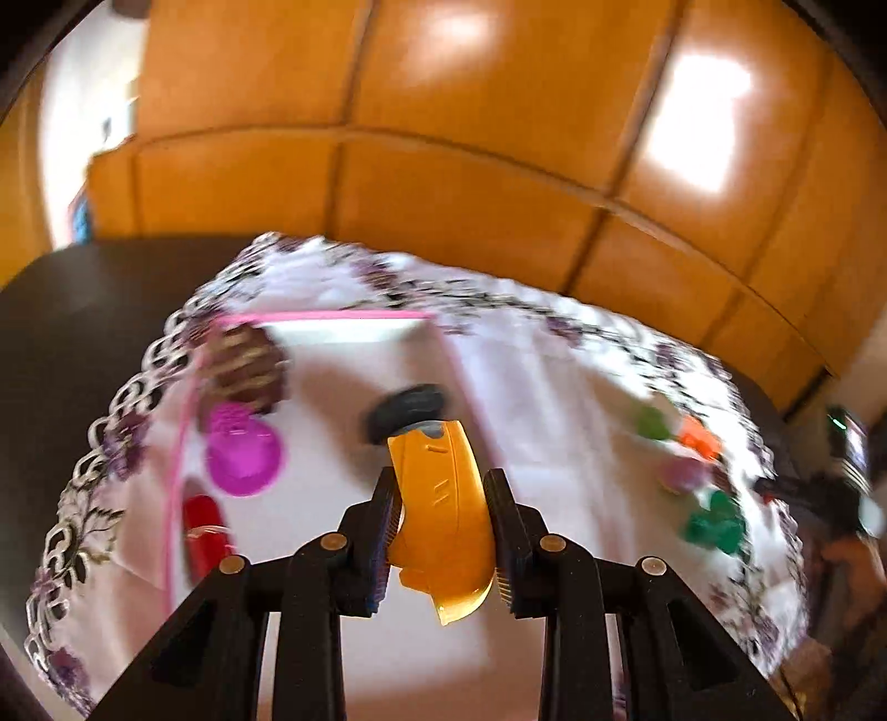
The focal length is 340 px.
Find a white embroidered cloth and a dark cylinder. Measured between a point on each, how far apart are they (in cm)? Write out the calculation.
White embroidered cloth: at (533, 387), depth ≈ 30.8 cm
Dark cylinder: at (408, 411), depth ≈ 18.1 cm
Difference across the image ≈ 10.3 cm
Depth difference = 30.8 - 18.1 = 12.7 cm
Total distance = √(difference across the image² + depth difference²) = √(10.3² + 12.7²) = 16.4 cm
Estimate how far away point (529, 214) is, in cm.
43.1
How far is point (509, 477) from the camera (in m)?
0.23
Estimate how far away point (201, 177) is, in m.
0.35
